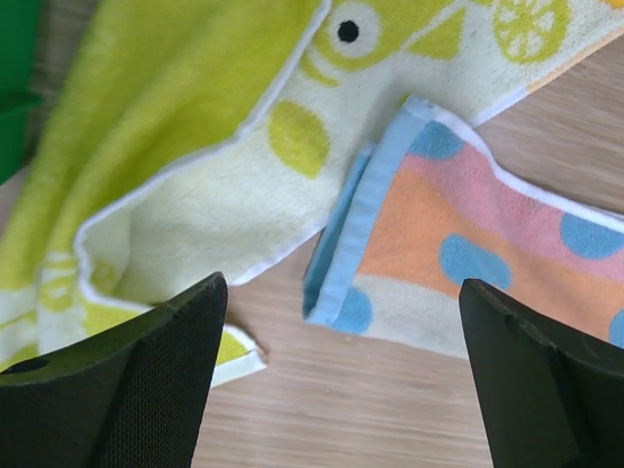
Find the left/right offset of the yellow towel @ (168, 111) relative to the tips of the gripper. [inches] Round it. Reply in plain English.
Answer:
Compared with the fingertips, the yellow towel @ (168, 111) sits off to the side by 3 in left.
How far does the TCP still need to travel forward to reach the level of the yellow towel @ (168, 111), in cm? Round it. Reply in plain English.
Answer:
Projected onto the approach axis, the distance from the fingertips to the yellow towel @ (168, 111) comes to 8 cm.
